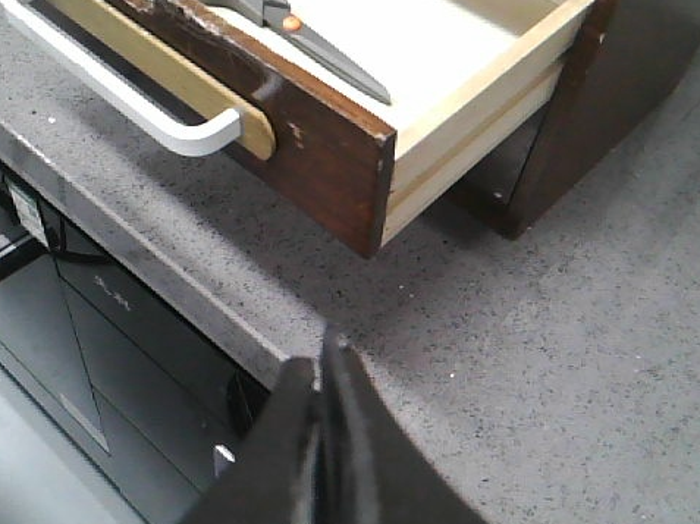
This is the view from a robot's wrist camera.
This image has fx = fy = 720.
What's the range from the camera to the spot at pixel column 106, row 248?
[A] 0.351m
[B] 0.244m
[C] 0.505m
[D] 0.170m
C
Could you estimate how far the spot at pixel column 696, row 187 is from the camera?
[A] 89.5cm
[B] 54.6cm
B
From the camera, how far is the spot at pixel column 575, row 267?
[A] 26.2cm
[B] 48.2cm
B
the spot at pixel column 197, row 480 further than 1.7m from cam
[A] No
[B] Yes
A
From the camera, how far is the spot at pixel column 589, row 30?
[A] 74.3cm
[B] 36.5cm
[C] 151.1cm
B
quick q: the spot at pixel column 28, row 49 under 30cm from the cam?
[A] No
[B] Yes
A
